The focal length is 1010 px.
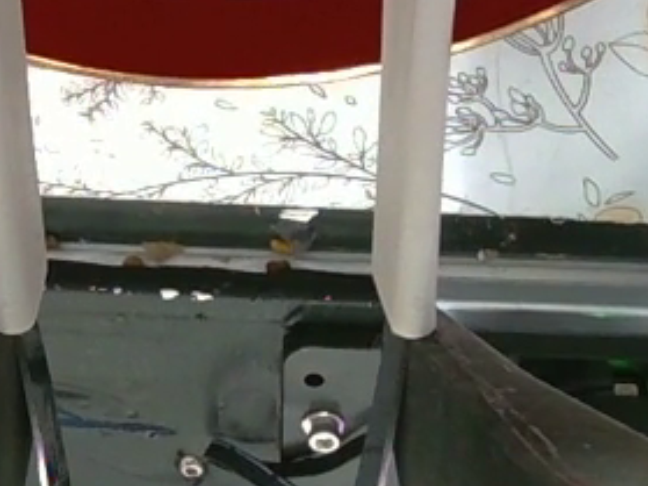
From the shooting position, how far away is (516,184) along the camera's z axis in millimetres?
277

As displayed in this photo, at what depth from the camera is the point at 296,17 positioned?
9.15 inches

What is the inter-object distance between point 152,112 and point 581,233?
0.130 meters

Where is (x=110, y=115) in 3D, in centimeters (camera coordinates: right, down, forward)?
(-5.7, -3.4, 26.2)

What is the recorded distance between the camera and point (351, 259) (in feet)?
1.023

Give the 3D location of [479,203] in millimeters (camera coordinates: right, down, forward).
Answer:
(41, -11, 281)

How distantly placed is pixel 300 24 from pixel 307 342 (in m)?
0.110

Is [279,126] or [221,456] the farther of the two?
[221,456]

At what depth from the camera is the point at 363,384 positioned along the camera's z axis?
0.318 m

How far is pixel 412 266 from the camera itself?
0.131m

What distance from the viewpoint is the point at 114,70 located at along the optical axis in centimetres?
22.2

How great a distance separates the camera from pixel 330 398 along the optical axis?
32.1 centimetres

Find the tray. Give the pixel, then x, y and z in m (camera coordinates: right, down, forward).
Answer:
(221, 17), at (-0.025, -0.053, 0.234)

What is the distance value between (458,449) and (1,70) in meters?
0.068

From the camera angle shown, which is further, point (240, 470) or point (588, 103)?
point (240, 470)

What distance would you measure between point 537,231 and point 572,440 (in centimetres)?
21.5

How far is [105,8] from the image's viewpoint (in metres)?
0.231

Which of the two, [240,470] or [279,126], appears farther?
[240,470]
